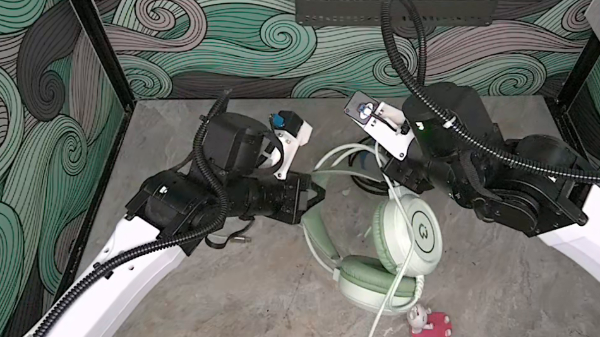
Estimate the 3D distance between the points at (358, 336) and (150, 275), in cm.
52.0
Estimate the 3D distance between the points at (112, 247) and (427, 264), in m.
0.344
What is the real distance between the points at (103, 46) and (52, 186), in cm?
37.0
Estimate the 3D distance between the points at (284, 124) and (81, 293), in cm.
31.0
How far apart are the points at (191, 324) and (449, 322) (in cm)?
48.1
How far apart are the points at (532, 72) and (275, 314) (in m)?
0.909
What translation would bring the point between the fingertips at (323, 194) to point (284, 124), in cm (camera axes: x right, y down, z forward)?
-5.2, -10.4, -7.3
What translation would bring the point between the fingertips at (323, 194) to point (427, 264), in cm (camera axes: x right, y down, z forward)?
12.5, 6.4, -15.6
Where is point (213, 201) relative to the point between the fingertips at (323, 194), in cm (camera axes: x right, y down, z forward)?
-11.6, -1.7, -20.6
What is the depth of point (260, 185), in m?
0.584
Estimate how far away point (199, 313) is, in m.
0.874
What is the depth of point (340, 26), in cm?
109.9
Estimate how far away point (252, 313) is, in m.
0.875
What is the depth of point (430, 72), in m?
1.233
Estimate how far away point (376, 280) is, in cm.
54.3
